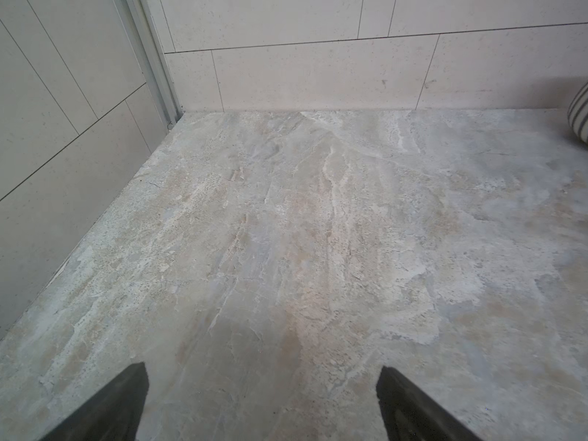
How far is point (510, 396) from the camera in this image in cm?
14.3

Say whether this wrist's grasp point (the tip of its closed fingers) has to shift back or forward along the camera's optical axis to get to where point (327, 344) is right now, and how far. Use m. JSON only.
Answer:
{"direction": "forward", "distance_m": 0.065}

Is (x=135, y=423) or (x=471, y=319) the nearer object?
(x=135, y=423)

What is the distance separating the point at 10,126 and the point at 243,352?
0.283 meters

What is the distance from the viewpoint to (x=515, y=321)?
168 mm

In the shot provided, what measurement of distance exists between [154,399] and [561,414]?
22.0cm

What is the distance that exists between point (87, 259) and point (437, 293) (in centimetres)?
29.0

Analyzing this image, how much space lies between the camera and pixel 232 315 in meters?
0.171

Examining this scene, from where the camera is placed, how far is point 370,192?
0.799ft

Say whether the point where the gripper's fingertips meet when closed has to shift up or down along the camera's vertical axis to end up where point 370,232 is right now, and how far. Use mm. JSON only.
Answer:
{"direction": "up", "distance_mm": 42}

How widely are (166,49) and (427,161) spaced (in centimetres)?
38.9

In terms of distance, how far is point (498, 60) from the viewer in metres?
0.324

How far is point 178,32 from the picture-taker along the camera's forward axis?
0.343 meters

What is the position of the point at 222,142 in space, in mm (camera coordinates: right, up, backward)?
(-97, 97, -322)

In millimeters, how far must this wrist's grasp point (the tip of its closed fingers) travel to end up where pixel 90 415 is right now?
56

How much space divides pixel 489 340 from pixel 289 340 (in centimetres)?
12.1

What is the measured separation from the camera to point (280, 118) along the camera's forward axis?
0.350 m

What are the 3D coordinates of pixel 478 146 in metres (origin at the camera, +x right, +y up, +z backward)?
(0.193, 0.073, -0.283)

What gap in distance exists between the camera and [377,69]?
0.343m

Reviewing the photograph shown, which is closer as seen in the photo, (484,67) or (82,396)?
(82,396)

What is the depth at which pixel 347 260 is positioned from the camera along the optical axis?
19.7 centimetres

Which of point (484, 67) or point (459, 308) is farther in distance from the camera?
point (484, 67)

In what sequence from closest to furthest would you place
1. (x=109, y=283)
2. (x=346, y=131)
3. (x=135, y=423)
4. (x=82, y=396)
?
(x=135, y=423), (x=82, y=396), (x=109, y=283), (x=346, y=131)

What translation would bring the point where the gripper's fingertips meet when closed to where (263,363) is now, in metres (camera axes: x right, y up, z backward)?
(-0.010, -0.032, -0.058)

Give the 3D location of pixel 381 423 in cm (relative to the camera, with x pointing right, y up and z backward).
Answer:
(4.5, -10.1, -13.4)

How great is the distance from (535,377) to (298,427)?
0.132m

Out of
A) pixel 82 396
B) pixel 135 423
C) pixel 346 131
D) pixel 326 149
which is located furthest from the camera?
pixel 346 131
